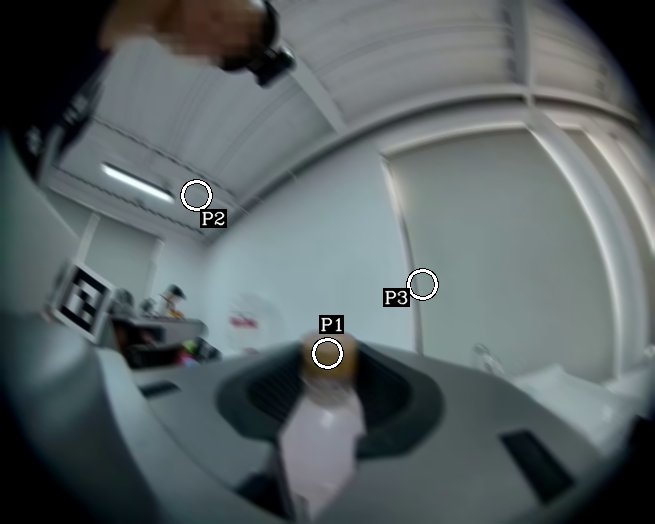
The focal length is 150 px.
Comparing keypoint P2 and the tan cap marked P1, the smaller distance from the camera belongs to the tan cap marked P1.
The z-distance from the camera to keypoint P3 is 82.3 centimeters.
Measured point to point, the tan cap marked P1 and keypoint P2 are 318.1 centimeters apart.
